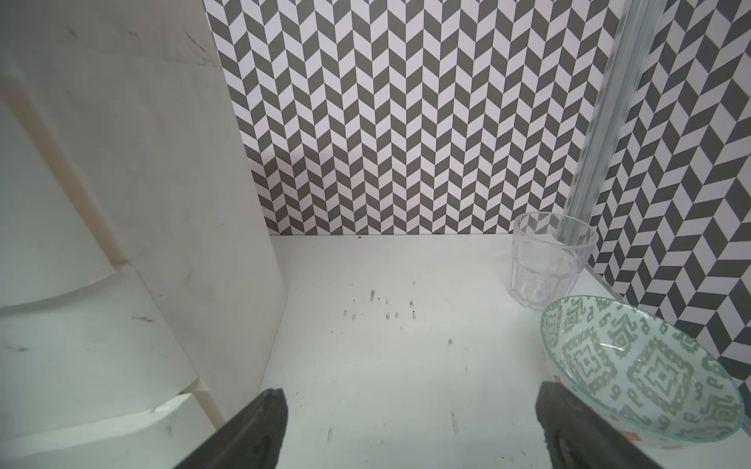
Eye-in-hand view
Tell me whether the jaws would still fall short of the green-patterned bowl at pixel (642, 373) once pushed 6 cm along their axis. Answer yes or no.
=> yes
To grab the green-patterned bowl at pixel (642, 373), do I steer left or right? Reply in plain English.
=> Right, no doubt.
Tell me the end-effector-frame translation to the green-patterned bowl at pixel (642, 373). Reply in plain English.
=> Move 20.6 cm to the right, 10.0 cm down and 8.9 cm forward.
